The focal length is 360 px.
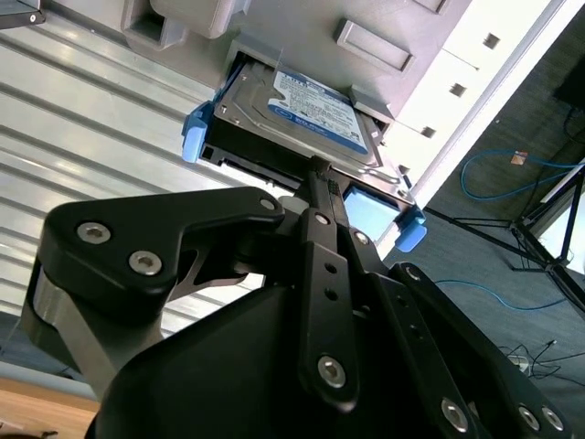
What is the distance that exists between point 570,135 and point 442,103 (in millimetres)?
1151

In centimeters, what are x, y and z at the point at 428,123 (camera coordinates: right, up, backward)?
(11.6, 8.0, -30.6)

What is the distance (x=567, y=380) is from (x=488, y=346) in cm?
238.4

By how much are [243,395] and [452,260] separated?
1537mm

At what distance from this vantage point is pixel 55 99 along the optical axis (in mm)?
302

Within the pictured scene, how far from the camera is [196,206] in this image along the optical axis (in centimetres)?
9.4

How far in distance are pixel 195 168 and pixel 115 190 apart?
8.5cm

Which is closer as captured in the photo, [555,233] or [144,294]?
[144,294]

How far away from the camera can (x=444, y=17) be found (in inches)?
9.98

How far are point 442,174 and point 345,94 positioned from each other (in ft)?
0.396

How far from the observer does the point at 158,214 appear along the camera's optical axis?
85mm

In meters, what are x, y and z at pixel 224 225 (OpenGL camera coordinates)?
(-0.017, -0.002, -0.095)

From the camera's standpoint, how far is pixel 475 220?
1312mm

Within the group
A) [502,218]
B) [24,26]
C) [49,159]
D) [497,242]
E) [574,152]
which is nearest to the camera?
[24,26]

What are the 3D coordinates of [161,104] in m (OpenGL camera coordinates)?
(-0.109, 0.095, -0.303)

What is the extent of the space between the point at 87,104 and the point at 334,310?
311 mm

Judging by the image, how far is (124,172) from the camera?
1.109 feet

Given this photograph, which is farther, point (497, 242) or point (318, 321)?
point (497, 242)

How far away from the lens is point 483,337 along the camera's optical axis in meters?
0.097

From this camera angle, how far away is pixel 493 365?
0.087 meters

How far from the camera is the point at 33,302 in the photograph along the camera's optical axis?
8.1 cm

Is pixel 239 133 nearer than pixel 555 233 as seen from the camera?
Yes

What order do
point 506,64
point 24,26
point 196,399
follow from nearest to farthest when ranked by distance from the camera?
point 196,399 → point 24,26 → point 506,64
